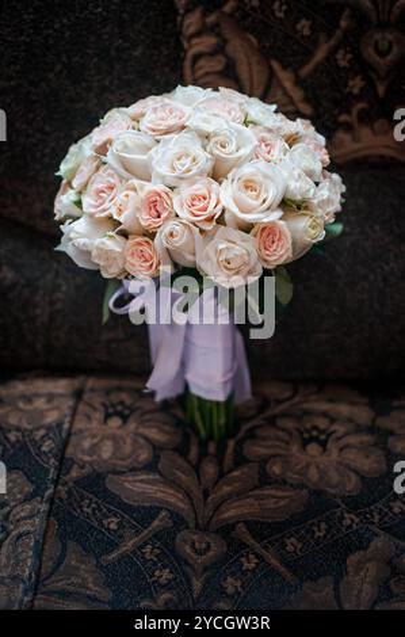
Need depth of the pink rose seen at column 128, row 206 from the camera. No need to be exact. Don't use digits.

eight hundred sixty-nine millimetres

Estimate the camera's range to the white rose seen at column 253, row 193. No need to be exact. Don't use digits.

eight hundred fifty-five millimetres

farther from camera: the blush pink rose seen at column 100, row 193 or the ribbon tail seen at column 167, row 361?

the ribbon tail

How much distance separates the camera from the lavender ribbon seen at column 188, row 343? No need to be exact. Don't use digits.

one thousand thirty-seven millimetres

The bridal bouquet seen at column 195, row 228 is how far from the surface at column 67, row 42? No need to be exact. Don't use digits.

three hundred eleven millimetres

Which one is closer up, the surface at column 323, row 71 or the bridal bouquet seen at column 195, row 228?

the bridal bouquet seen at column 195, row 228

